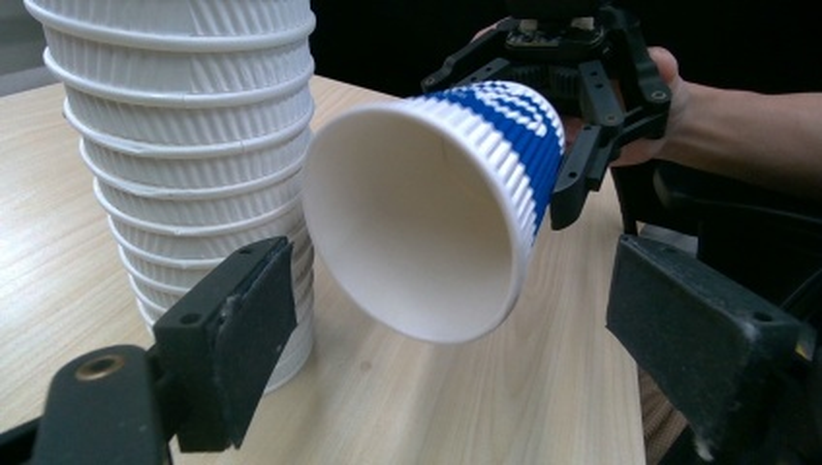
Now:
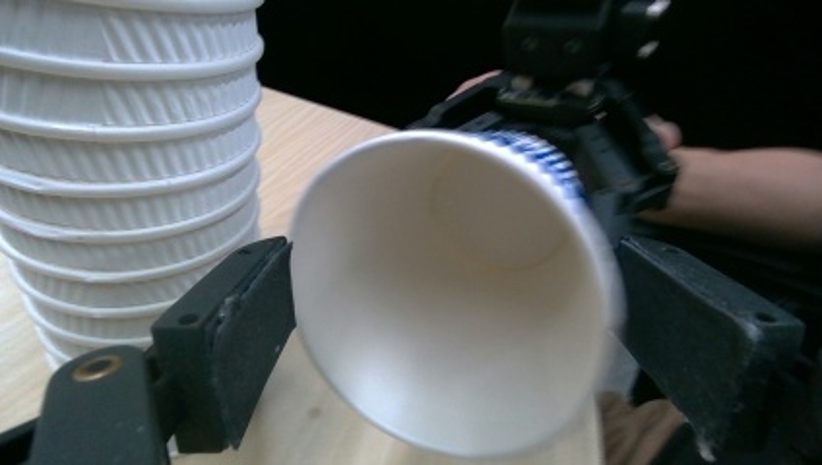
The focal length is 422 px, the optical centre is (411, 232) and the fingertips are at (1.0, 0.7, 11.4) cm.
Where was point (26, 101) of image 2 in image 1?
[130, 74]
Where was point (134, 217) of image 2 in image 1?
[214, 176]
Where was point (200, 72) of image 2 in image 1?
[266, 43]
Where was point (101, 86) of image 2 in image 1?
[189, 58]
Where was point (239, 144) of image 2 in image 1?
[298, 110]
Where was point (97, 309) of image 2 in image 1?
[184, 260]
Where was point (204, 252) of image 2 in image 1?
[270, 210]
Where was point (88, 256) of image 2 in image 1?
[176, 212]
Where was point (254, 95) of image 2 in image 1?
[309, 65]
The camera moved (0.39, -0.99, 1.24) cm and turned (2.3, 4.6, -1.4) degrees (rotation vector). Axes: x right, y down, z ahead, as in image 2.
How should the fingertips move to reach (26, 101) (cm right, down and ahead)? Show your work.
Same point in image 1: (130, 74)
Lens distortion: small
Corrected for the turn = (130, 74) rotated by (-2.3, -4.6, 1.4) degrees = (87, 77)
Parallax in x = 87 - 26 = 61 px
Pixels from centre = 87 - 411 = -324 px
Depth = (focal length × move right - pixels from centre × move ahead) / parallax = (422 × 0.39 - (-324) × 1.24) / 61 = (164.58 - (-401.76)) / 61 = 566.34 / 61 = 9.3 cm
Right of the camera = (x - centre x) × depth / focal length = (26 - 411) × 9.3 / 422 = -8.5 cm
Down from the camera = (y - centre y) × depth / focal length = (101 - 232) × 9.3 / 422 = -2.9 cm
Offset = (right, down, depth) - fingertips = (-8.5, -2.9, 9.3) - (1.0, 0.7, 11.4) = (-9.5, -3.6, -2.1) cm
Between the fingers? no
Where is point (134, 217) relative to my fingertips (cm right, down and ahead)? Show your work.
Same point in image 1: (214, 176)
Lens distortion: small
Corrected for the turn = (214, 176) rotated by (-2.3, -4.6, 1.4) degrees = (173, 186)
Parallax in x = 173 - 134 = 39 px
Pixels from centre = 173 - 411 = -238 px
Depth = (focal length × move right - pixels from centre × move ahead) / parallax = (422 × 0.39 - (-238) × 1.24) / 39 = (164.58 - (-295.12)) / 39 = 459.7 / 39 = 11.8 cm
Right of the camera = (x - centre x) × depth / focal length = (134 - 411) × 11.8 / 422 = -7.7 cm
Down from the camera = (y - centre y) × depth / focal length = (217 - 232) × 11.8 / 422 = -0.4 cm
Offset = (right, down, depth) - fingertips = (-7.7, -0.4, 11.8) - (1.0, 0.7, 11.4) = (-8.7, -1.1, 0.4) cm
Between the fingers? no
